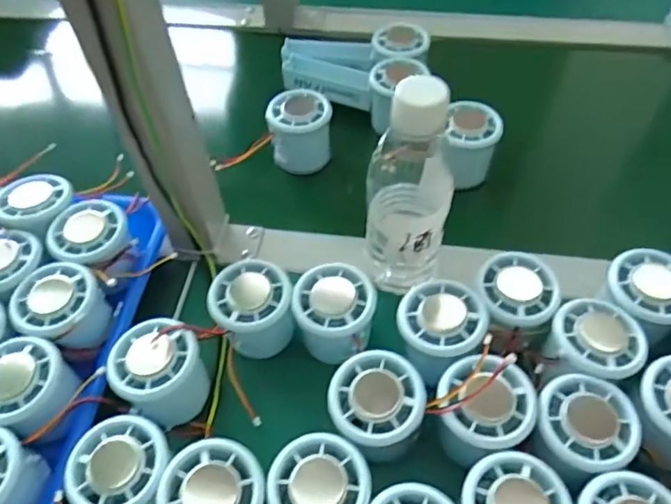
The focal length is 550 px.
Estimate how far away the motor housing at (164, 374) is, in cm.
37.5
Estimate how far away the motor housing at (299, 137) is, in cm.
51.6
